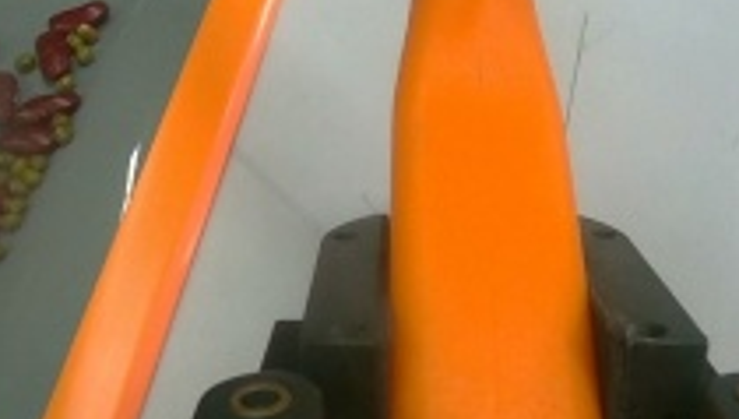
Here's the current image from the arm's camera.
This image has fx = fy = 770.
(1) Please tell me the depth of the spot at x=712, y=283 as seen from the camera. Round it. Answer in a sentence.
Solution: I'd estimate 16 cm.
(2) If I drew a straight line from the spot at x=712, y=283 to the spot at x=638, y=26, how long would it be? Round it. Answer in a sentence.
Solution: That's roughly 7 cm.
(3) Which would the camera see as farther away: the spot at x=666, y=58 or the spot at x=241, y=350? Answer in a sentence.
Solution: The spot at x=666, y=58 is the farther one.
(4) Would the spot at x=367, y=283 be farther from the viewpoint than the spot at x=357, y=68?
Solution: No.
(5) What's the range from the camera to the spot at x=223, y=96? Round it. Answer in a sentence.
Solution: It's roughly 19 cm from the lens.
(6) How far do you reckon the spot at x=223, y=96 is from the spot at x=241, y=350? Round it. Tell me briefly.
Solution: About 6 cm.
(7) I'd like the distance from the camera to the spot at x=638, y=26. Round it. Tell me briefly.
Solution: 20 cm or so.
